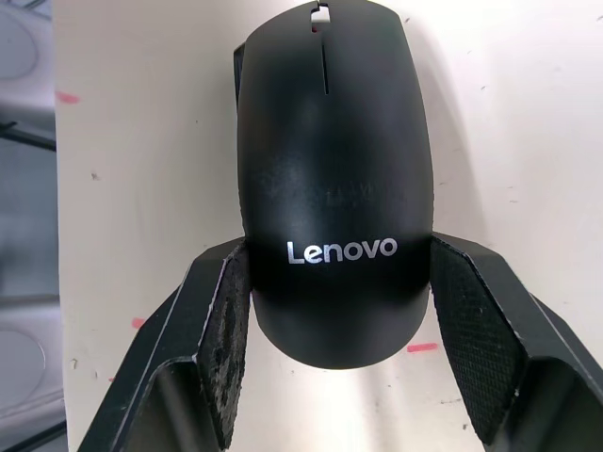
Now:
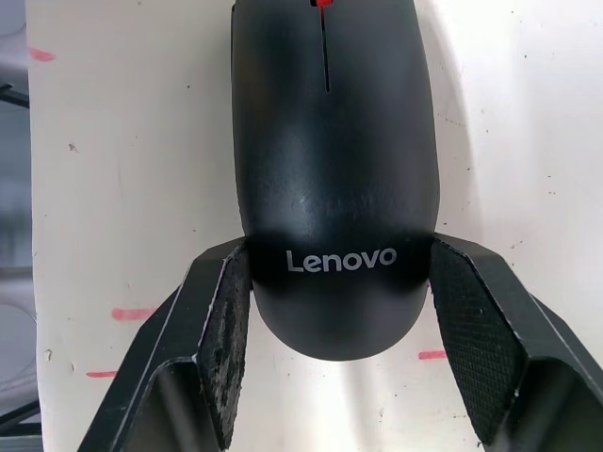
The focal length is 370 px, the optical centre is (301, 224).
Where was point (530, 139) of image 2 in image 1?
[492, 155]
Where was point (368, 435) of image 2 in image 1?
[368, 424]
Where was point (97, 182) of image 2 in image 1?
[117, 205]
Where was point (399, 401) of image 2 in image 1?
[394, 391]
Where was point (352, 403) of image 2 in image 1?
[352, 395]
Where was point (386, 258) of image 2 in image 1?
moved
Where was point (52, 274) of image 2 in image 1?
[77, 289]
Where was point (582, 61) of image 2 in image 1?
[530, 89]
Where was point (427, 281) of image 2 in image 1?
on the gripper
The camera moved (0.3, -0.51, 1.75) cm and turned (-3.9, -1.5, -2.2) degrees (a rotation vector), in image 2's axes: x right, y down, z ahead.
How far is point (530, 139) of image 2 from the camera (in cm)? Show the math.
In image 1: (492, 155)
Lens distortion: small
Without the rotation = (492, 155) rotated by (3.9, 1.5, 2.2) degrees = (510, 135)
Disparity in x = 510 - 530 = -20 px
Pixels from centre = 510 - 301 = 209 px
Depth = (focal length * move right - pixels from centre * move ahead) / disparity = (370 * 0.3 - 209 * 1.75) / (-20) = (111 - 365.75) / (-20) = -254.75 / (-20) = 12.7 cm
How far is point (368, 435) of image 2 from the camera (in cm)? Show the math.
In image 1: (368, 424)
Lens distortion: small
Without the rotation = (368, 424) rotated by (3.9, 1.5, 2.2) degrees = (369, 396)
Disparity in y = 396 - 435 = -39 px
Pixels from centre = 396 - 224 = 172 px
Depth = (focal length * move down - pixels from centre * move ahead) / disparity = (370 * (-0.51) - 172 * 1.75) / (-39) = (-188.7 - 301) / (-39) = -489.7 / (-39) = 12.6 cm
